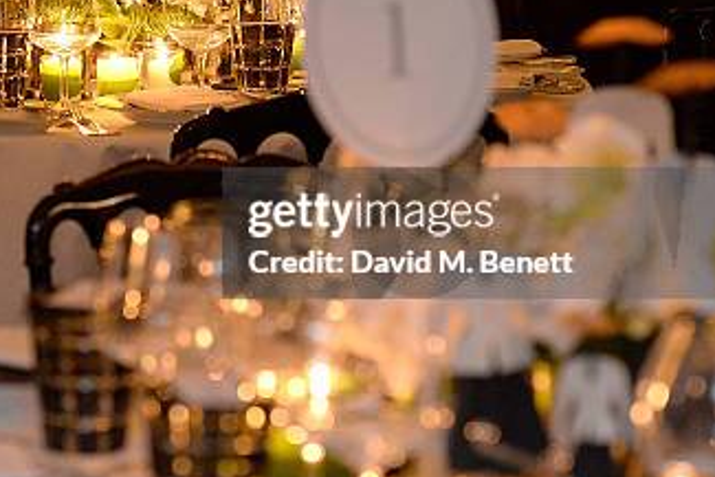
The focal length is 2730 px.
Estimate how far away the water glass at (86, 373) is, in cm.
229.5
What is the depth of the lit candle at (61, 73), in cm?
514.8
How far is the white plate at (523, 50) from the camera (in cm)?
599.2
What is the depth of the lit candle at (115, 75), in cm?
533.2
